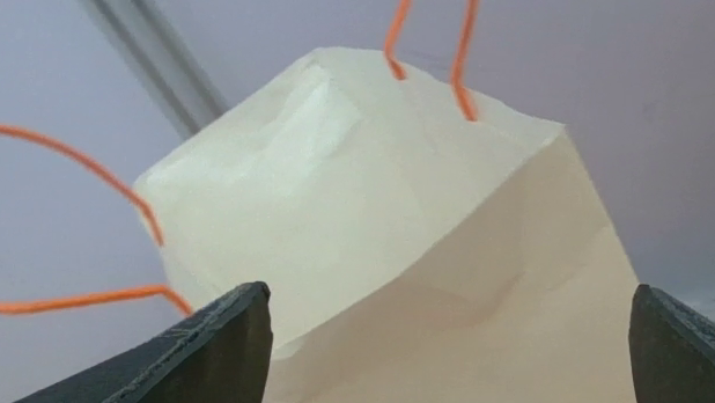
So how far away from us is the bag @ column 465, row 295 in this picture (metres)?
0.206 m, roughly.

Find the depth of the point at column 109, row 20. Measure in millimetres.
Close to 535 mm.

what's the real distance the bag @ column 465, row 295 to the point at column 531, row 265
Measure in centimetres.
Best guess: 2.3 cm.

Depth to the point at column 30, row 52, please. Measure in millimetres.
496 mm.

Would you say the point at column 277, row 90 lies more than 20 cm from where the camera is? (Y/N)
Y

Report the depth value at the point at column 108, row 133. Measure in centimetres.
Estimated at 52.7 cm.

